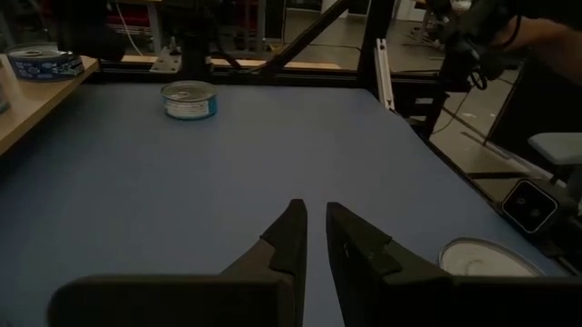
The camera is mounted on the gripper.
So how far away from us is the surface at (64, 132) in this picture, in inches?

15.2in

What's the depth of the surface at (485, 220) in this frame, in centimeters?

32.5cm

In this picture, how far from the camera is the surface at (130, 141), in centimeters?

38.4cm

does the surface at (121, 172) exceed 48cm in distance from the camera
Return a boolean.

false

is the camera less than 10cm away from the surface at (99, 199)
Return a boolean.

false

